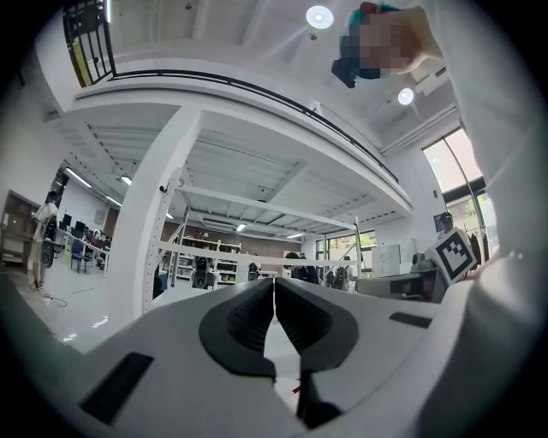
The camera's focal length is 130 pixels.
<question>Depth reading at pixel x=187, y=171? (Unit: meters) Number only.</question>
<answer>2.25</answer>
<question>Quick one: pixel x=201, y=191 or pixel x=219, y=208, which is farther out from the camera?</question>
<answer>pixel x=219, y=208</answer>
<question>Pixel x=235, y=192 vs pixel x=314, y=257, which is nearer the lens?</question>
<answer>pixel x=235, y=192</answer>
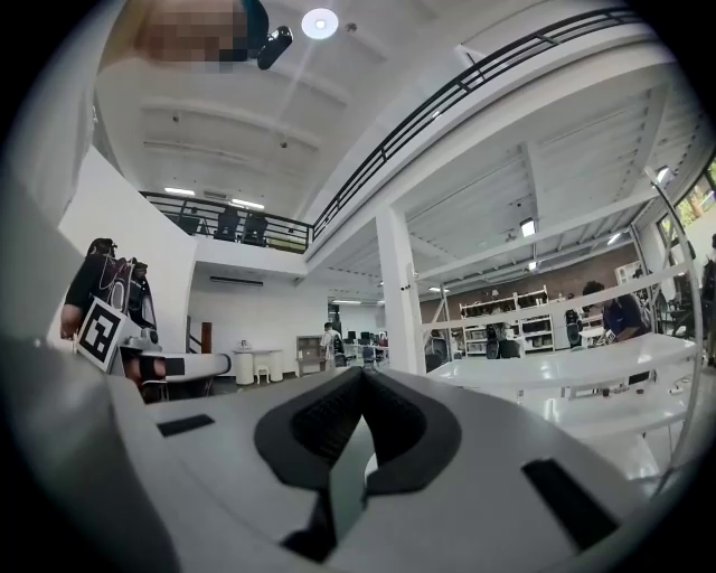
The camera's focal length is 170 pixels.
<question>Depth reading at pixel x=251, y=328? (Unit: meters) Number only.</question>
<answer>3.66</answer>
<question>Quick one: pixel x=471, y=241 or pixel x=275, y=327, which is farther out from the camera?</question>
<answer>pixel x=275, y=327</answer>
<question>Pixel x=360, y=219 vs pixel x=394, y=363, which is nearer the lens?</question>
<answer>pixel x=394, y=363</answer>
